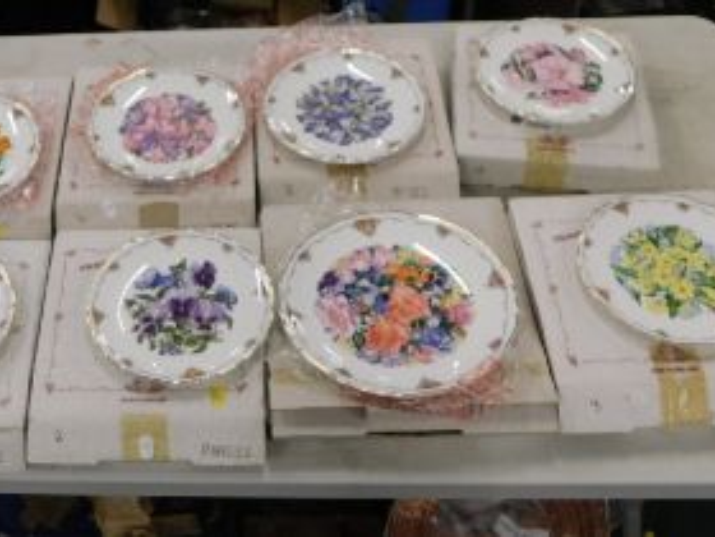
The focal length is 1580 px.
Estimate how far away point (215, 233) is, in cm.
176.5
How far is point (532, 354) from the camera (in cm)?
163.3
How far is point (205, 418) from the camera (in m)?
1.615
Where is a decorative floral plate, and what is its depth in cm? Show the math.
Pixel: (397, 303)
Edges: (282, 295), (517, 310)
Apparent size = sqrt((517 - 282)^2 + (310 - 295)^2) = 235 px
Actual size: about 25.0 cm
Distance from the camera = focal length * actual size / apparent size = 1580 * 25.0 / 235 = 168.1 cm
